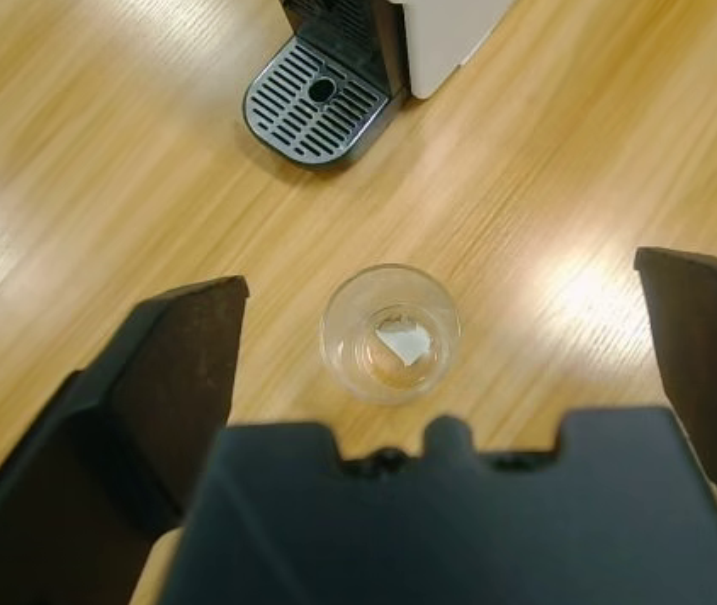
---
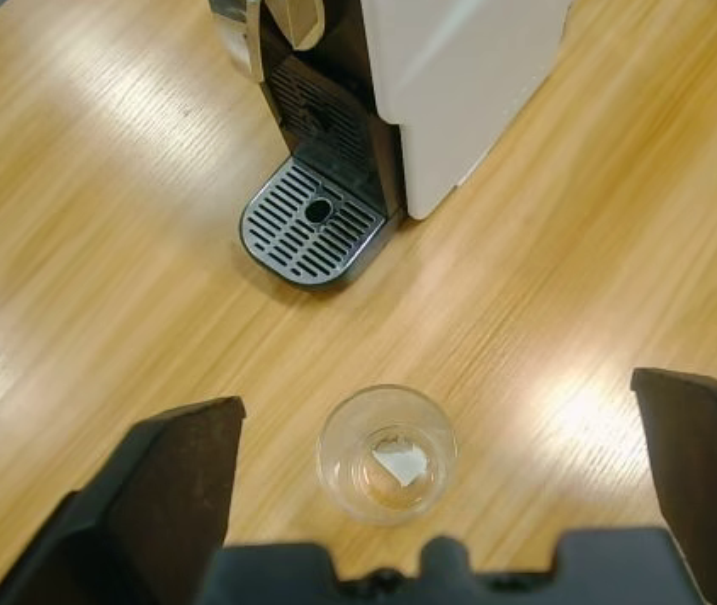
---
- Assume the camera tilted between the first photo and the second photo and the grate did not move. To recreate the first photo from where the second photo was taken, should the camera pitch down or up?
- Down
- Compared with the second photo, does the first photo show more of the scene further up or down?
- Down
